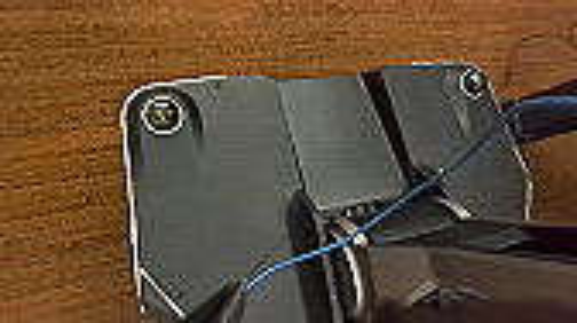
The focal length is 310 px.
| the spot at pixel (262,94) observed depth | 47.9 centimeters. |
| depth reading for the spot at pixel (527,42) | 102.1 centimeters. |
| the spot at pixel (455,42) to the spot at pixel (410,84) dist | 47.5 centimeters. |
